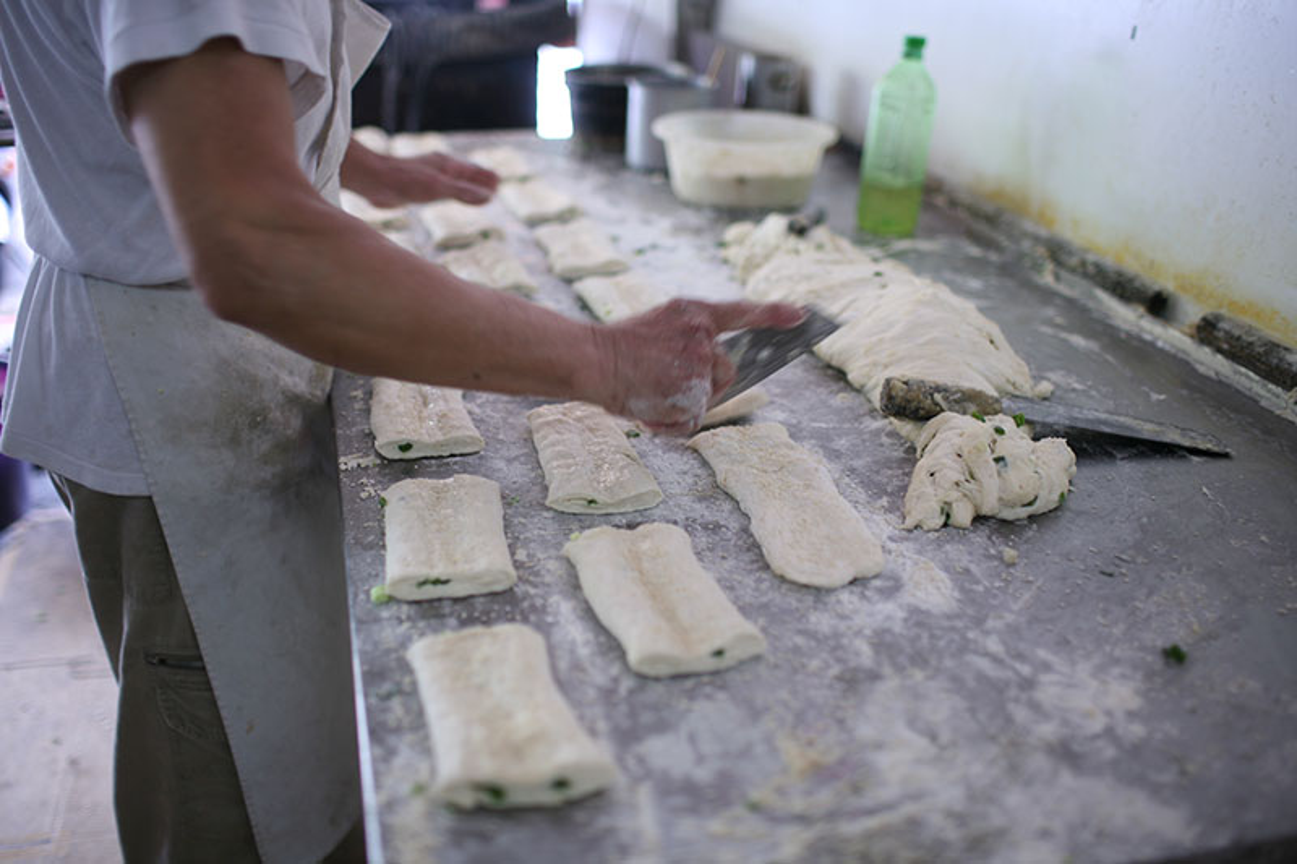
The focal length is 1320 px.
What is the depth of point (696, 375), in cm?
100.1
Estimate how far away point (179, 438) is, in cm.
106.8
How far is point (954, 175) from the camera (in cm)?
185.2
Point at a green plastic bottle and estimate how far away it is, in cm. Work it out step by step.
Pixel: (897, 146)
Edges: (884, 235), (915, 36)
Size in pixels = sqrt((915 - 884)^2 + (235 - 36)^2) = 201 px
True size: about 26.0 cm
Depth = focal length * true size / size in pixels = 1320 * 26.0 / 201 = 170.7 cm
